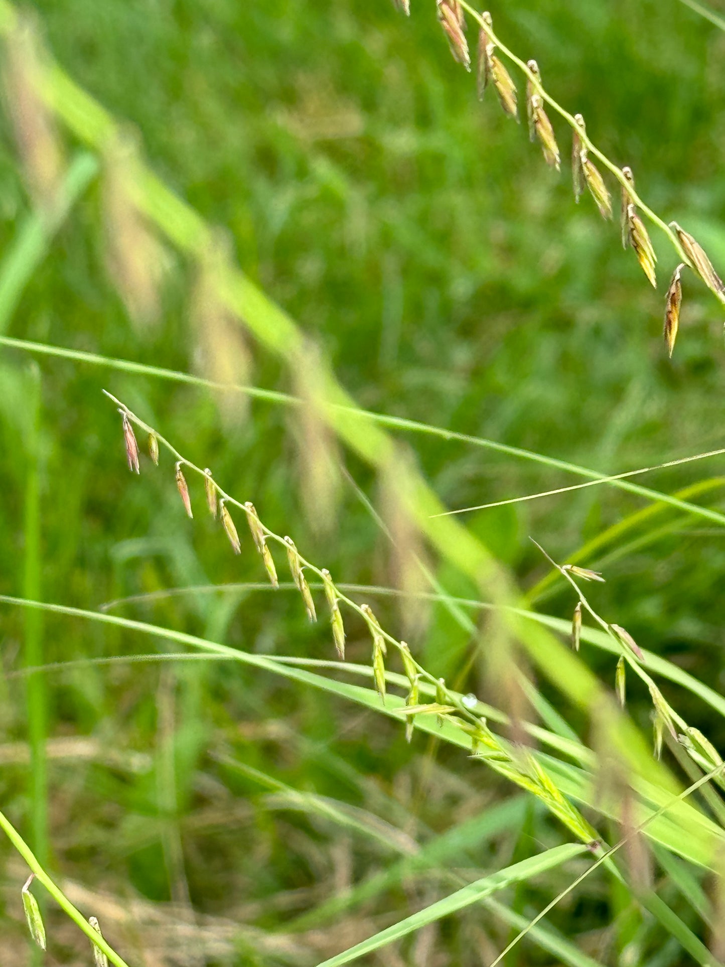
1. i need the depth for the dried seed near (673, 308)
18.1 centimetres
2. distance from camera to the spot at pixel (38, 131)?
13.5 centimetres
3. The dried seed near (673, 308) is how far from the spot at pixel (38, 131)?
7.4 centimetres
4. Which is more close to camera, the spot at pixel (450, 12) or the spot at pixel (21, 110)?
the spot at pixel (21, 110)
5. What distance is the spot at pixel (21, 111) from the camera at?
13.6 centimetres
